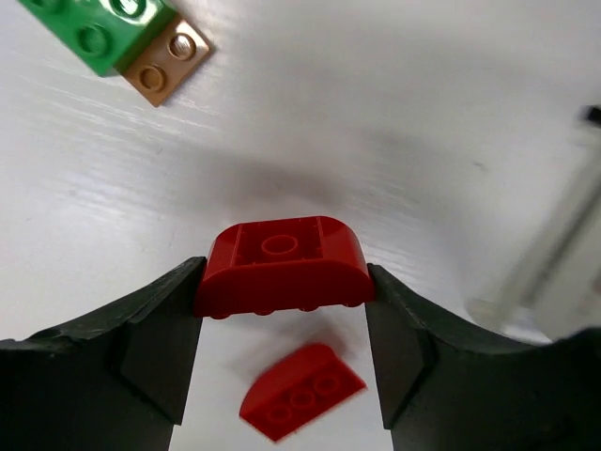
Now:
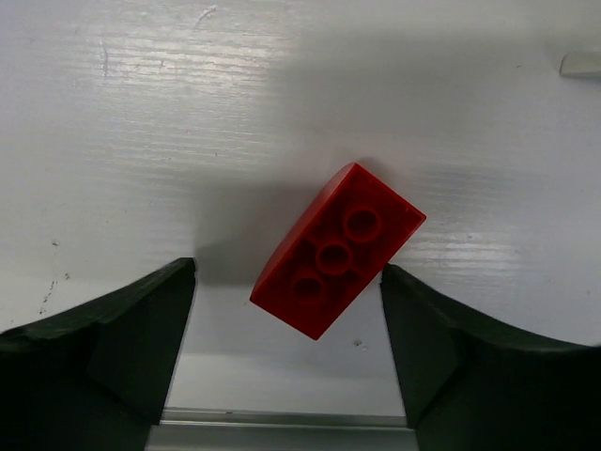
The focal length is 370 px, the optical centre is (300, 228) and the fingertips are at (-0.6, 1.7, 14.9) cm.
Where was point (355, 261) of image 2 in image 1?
[316, 401]
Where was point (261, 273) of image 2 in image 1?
[248, 394]
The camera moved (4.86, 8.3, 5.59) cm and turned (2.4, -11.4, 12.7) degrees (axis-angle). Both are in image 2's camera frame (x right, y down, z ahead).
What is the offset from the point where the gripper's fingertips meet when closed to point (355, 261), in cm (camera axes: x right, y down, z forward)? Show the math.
In image 1: (316, 401)
Lens distortion: small
Corrected for the turn = (316, 401) rotated by (-2.4, 11.4, -12.7) degrees = (434, 411)
Parallax in y = 411 - 261 = 150 px
Pixels from centre = 411 - 228 = 183 px
Depth = (focal length * move down - pixels from centre * move ahead) / parallax = (370 * 8.3 - 183 * 5.59) / 150 = (3071 - 1022.97) / 150 = 2048.03 / 150 = 13.7 cm
Right of the camera = (x - centre x) * depth / focal length = (355 - 300) * 13.7 / 370 = 2.0 cm
Down from the camera = (y - centre y) * depth / focal length = (261 - 228) * 13.7 / 370 = 1.2 cm
Offset = (right, down, depth) - fingertips = (2.0, 1.2, 13.7) - (-0.6, 1.7, 14.9) = (2.6, -0.5, -1.2) cm
Would the fingertips close on that exact spot? maybe
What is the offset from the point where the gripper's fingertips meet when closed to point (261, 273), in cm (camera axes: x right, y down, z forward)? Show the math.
In image 1: (248, 394)
Lens distortion: small
Corrected for the turn = (248, 394) rotated by (-2.4, 11.4, -12.7) degrees = (361, 413)
Parallax in y = 413 - 273 = 140 px
Pixels from centre = 413 - 228 = 185 px
Depth = (focal length * move down - pixels from centre * move ahead) / parallax = (370 * 8.3 - 185 * 5.59) / 140 = (3071 - 1034.15) / 140 = 2036.85 / 140 = 14.5 cm
Right of the camera = (x - centre x) * depth / focal length = (261 - 300) * 14.5 / 370 = -1.5 cm
Down from the camera = (y - centre y) * depth / focal length = (273 - 228) * 14.5 / 370 = 1.8 cm
Offset = (right, down, depth) - fingertips = (-1.5, 1.8, 14.5) - (-0.6, 1.7, 14.9) = (-0.9, 0.1, -0.4) cm
Would the fingertips close on that exact spot? yes
